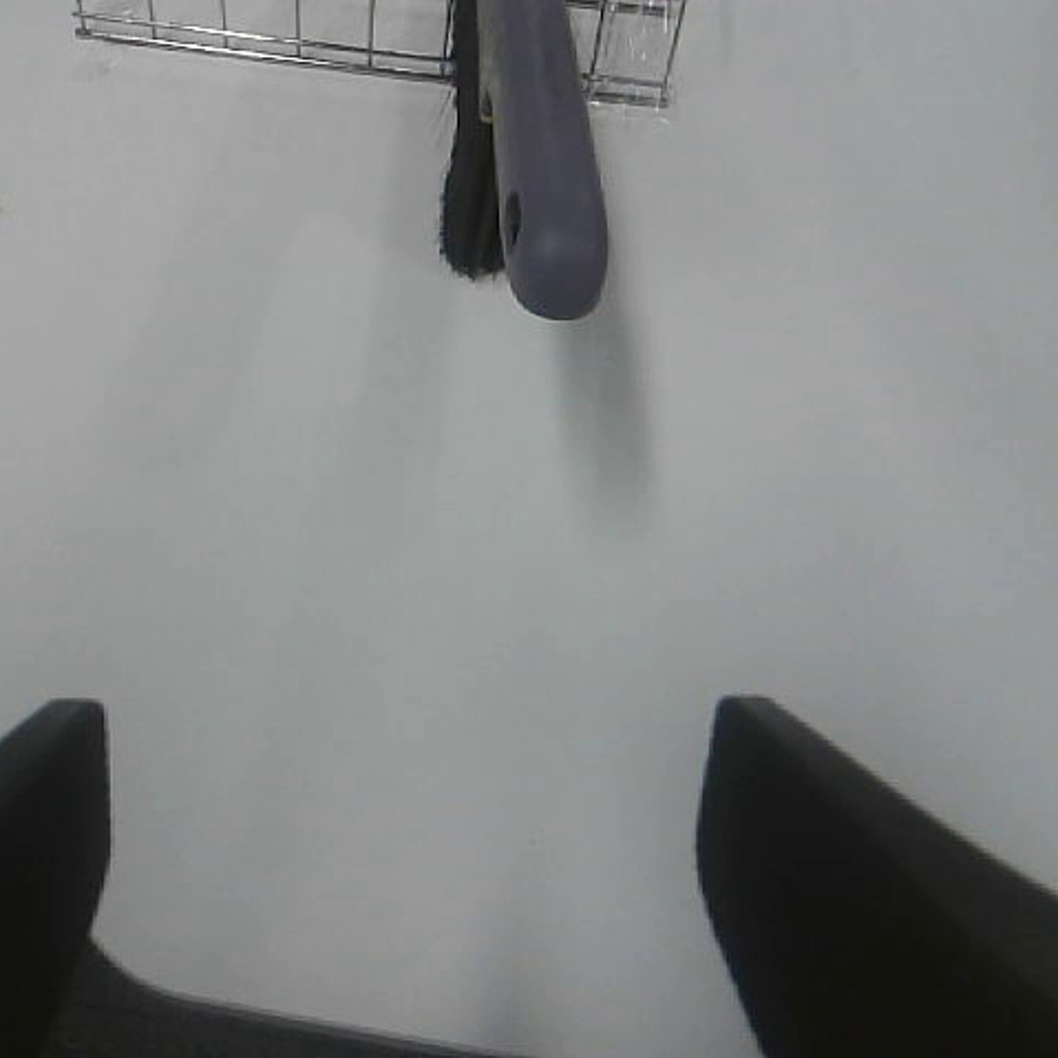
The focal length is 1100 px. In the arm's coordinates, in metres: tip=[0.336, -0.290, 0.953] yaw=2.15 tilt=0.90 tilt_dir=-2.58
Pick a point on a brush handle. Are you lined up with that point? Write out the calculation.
Brush handle: at (548, 175)
Where the gripper would land, going straight down: (365, 1007)
Offset right in the image ≈ 0.047 m
Offset up in the image ≈ 0.194 m
Image right, in the arm's axes = (cos(yaw), sin(yaw)) = (cos(2.15), sin(2.15)) = (-0.547, 0.837)
Image up, in the arm's axes = (-sin(yaw), cos(yaw)) = (-0.837, -0.547)
Move = offset right × image right + offset up × image up = 0.047 × (-0.547, 0.837) + 0.194 × (-0.837, -0.547) = (-0.188, -0.067) m
Target = tip + move = (0.336, -0.290) + (-0.188, -0.067) = (0.148, -0.357) m
Length of the move = √((-0.188)² + (-0.067)²) = 0.200 m
Lined up (within 0.02 m)? 0.200 ≥ 0.02, so no
